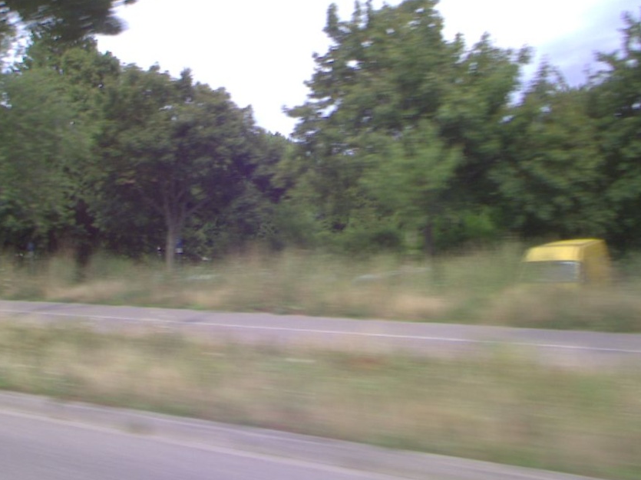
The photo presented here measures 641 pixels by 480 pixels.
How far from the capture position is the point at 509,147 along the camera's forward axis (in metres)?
28.5

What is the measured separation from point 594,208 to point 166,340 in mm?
24227

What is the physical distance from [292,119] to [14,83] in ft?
36.7

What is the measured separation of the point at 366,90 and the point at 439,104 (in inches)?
140

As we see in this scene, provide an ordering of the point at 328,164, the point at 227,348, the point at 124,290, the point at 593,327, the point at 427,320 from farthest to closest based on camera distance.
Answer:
the point at 328,164
the point at 124,290
the point at 427,320
the point at 593,327
the point at 227,348

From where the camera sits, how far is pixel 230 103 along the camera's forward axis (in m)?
33.7

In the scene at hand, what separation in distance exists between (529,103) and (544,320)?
16.3 meters

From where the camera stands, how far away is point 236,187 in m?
33.7

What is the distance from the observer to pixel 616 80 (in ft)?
93.6

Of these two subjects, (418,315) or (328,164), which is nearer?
(418,315)

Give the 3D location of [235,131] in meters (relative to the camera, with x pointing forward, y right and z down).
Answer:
(32.17, -3.68, -4.49)

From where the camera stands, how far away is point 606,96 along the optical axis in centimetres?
2922

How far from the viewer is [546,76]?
27051 mm

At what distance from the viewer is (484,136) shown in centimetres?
2445

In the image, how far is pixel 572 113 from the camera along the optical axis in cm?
2708

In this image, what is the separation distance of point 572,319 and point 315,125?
19032 mm

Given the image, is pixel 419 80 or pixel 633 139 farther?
pixel 633 139

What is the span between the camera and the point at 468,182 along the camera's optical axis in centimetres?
2861

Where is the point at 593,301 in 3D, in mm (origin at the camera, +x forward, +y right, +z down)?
(11249, 3895, 855)

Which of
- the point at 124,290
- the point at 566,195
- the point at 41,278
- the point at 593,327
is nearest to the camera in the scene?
the point at 593,327

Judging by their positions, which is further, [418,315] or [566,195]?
[566,195]

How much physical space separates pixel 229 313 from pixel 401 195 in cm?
501

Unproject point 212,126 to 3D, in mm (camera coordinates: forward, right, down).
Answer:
(31445, -4569, -4608)
